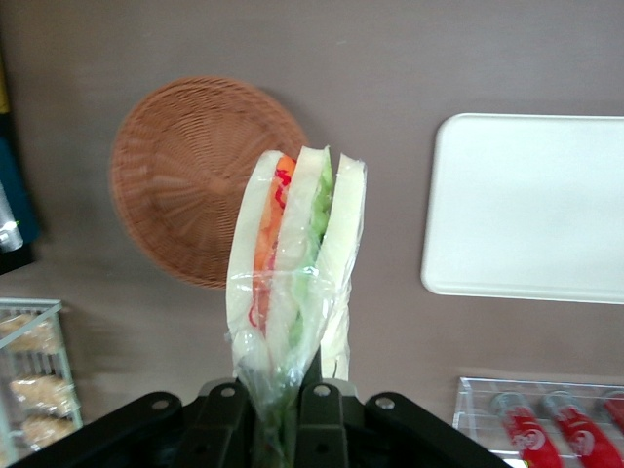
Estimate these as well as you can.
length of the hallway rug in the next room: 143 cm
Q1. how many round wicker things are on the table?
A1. there is one round wicker thing.

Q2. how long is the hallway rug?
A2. 143 cm

Q3. Is the sandwich at pixel (x=298, y=243) more distant from the camera than 7.7 cm?
A3. Yes

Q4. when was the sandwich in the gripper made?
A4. the photo can't tell us when it was made.

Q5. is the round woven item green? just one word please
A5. no

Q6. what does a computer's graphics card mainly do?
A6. it processes and renders images for the display.

